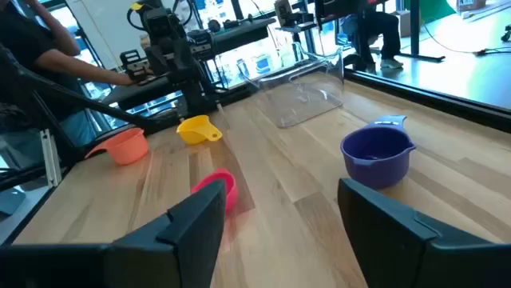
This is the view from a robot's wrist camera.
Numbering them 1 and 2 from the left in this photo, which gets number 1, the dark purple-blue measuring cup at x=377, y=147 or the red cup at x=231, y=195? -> the red cup
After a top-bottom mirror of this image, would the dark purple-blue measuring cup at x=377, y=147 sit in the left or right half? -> right
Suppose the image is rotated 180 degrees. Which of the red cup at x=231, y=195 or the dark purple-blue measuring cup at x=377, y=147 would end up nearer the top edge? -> the red cup
